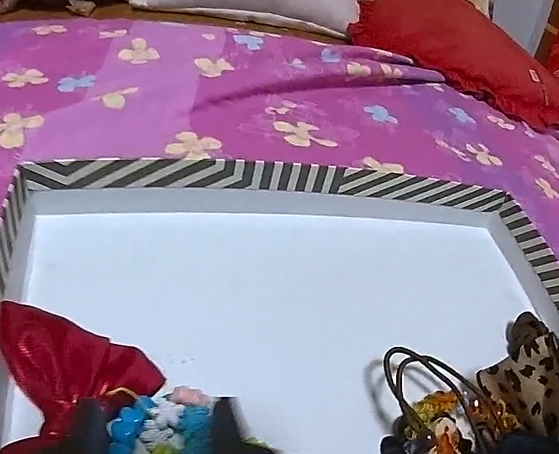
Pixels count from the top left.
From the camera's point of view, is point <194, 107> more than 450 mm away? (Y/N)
N.
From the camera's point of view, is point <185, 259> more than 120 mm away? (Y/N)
Y.
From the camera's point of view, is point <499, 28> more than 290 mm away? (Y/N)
Y.
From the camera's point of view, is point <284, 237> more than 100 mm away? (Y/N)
Y.
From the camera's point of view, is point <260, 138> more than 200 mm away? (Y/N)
Y.
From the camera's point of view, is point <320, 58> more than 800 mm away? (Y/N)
N.
